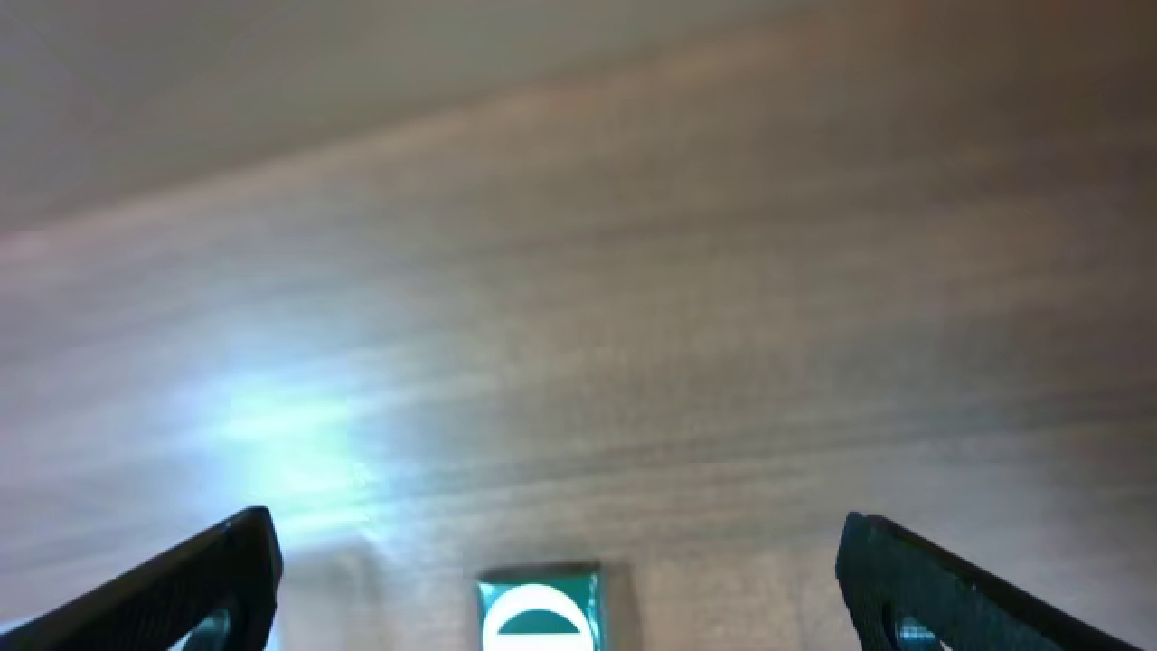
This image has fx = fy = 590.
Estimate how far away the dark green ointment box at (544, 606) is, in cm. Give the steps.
Real size ≈ 6.3 cm
Endpoints: (479, 606), (602, 606)
Apparent size = 602 − 479 = 123 px
Distance = focal length × real size ÷ apparent size = 590 × 6.3 ÷ 123 = 30.2 cm
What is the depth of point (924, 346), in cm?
30.5
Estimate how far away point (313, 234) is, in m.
0.382
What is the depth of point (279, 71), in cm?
37.6
